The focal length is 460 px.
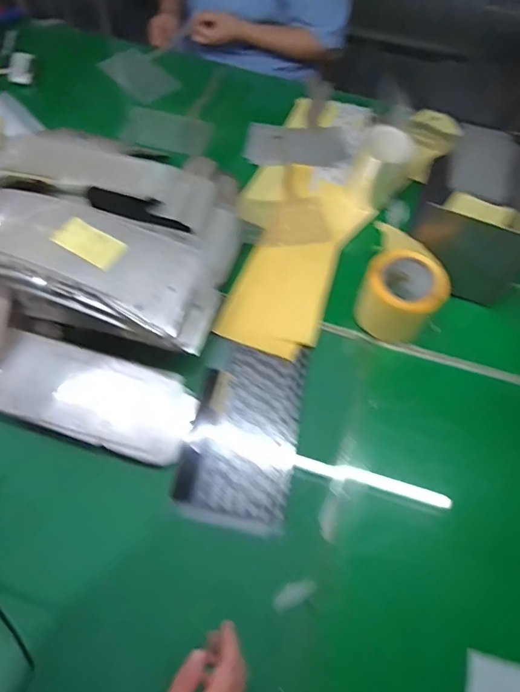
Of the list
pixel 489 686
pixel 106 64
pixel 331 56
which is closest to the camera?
pixel 489 686

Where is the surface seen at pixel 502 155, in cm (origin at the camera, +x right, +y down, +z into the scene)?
(53.4, -42.0, 101.8)

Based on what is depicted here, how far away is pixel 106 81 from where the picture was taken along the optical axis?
3.424 ft

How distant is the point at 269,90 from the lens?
120.8 centimetres

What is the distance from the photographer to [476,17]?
5.314 feet

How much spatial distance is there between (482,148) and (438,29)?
94.6 cm

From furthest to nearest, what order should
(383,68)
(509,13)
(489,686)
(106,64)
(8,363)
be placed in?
1. (383,68)
2. (509,13)
3. (106,64)
4. (8,363)
5. (489,686)

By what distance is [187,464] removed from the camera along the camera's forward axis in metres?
0.637

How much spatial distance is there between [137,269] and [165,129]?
52.2 cm

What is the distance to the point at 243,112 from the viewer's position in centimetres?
118.9

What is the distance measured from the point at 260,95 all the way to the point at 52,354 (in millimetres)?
887

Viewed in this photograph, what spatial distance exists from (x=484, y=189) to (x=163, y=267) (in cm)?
80.5

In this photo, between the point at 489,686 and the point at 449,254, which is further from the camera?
the point at 449,254

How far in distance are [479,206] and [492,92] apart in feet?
3.956

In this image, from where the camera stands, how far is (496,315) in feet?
2.662

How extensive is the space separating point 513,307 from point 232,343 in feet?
1.592

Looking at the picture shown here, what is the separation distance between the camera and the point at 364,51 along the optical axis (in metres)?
1.759

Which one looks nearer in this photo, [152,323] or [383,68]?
[152,323]

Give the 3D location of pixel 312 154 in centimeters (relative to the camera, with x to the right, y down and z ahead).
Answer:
(11.3, -41.2, 99.7)

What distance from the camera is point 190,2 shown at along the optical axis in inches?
46.44

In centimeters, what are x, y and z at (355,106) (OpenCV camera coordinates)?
(21.5, -54.0, 104.3)

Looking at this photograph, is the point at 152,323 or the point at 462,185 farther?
the point at 462,185

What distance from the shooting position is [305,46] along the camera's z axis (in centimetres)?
119.9
